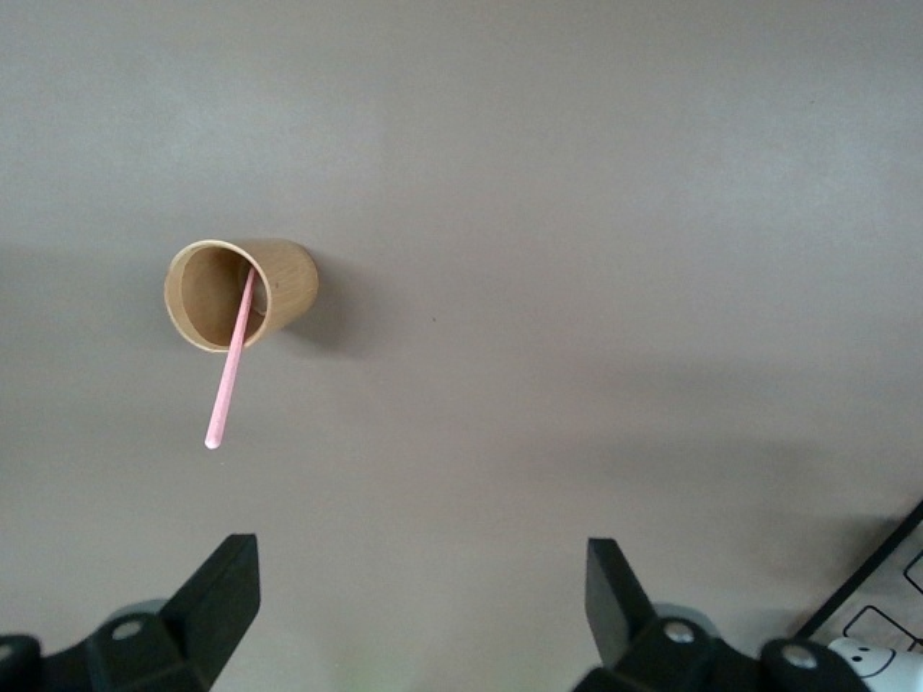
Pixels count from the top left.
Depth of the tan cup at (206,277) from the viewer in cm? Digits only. 44.9
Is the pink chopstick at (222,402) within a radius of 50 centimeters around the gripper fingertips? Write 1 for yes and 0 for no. 1
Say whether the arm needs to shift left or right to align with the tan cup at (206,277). left
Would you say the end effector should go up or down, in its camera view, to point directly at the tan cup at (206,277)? up
